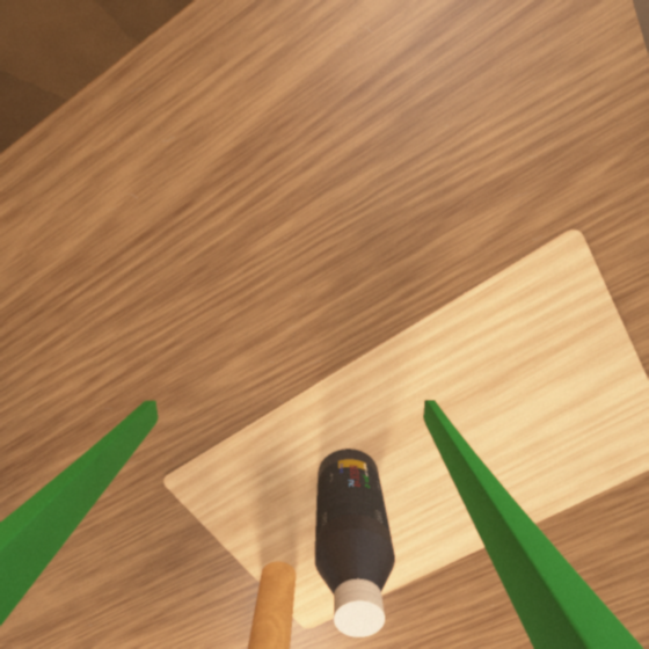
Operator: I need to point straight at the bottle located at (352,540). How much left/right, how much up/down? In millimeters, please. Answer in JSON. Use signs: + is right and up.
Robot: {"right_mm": 30, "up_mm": -142}
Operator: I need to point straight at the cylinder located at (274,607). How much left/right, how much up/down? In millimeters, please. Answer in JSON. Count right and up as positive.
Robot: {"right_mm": -33, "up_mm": -271}
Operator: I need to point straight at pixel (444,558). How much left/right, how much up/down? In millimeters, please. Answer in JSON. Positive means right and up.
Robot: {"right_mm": 132, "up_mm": -263}
